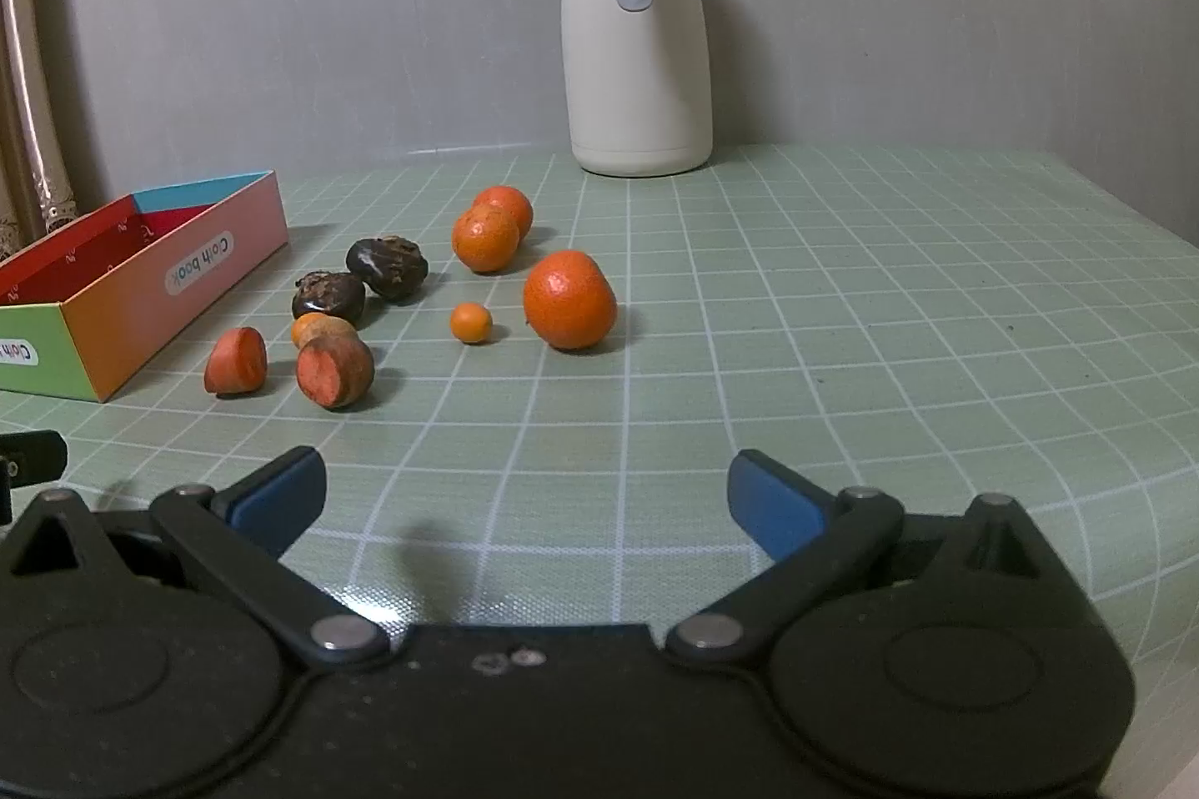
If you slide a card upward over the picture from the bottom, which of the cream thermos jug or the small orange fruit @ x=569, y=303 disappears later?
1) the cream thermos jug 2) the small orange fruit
1) the cream thermos jug
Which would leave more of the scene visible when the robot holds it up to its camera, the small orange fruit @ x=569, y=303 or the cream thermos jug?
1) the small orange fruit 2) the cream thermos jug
1) the small orange fruit
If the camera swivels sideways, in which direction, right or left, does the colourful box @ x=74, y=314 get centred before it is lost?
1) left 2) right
1) left
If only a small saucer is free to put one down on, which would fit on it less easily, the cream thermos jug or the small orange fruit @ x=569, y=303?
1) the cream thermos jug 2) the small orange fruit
1) the cream thermos jug
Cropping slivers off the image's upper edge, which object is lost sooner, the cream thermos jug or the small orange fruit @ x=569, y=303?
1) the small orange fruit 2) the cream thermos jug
2) the cream thermos jug
